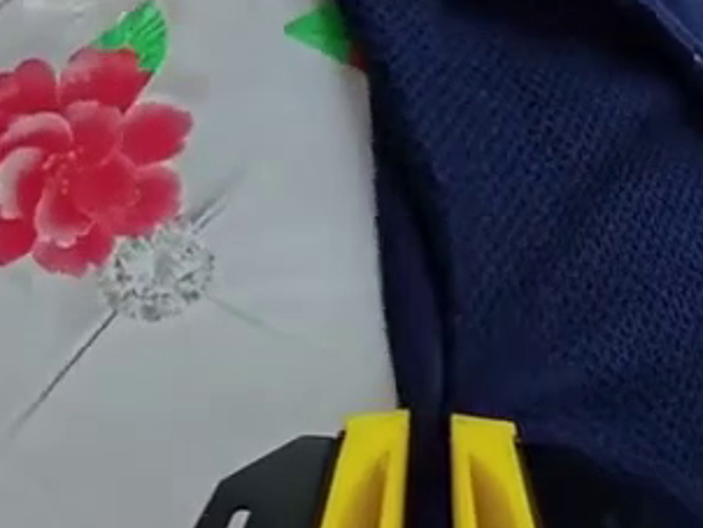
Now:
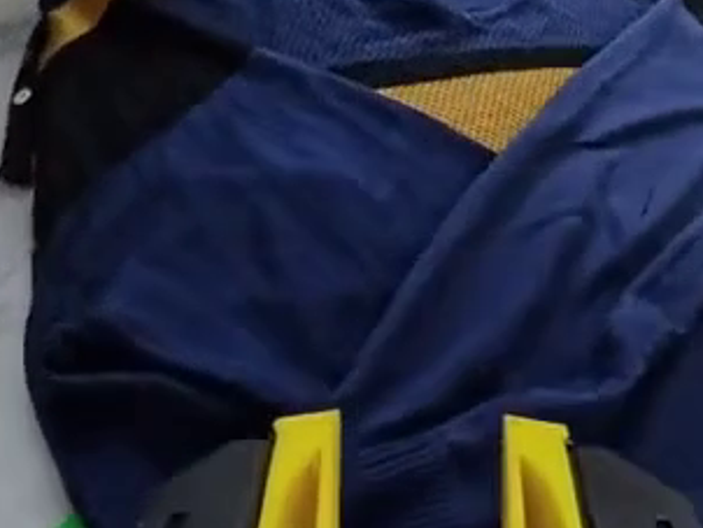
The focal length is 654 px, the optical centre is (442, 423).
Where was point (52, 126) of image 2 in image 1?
out of view
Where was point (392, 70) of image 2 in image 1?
out of view
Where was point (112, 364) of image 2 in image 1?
out of view
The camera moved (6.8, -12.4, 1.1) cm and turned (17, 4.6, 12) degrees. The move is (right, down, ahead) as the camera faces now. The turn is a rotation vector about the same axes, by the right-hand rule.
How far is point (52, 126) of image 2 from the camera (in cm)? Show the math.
Match in image 1: out of view, so can't triangulate
Depth ≈ 32.0 cm
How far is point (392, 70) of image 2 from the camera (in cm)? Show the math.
Match in image 1: out of view, so can't triangulate
Depth ≈ 41.4 cm
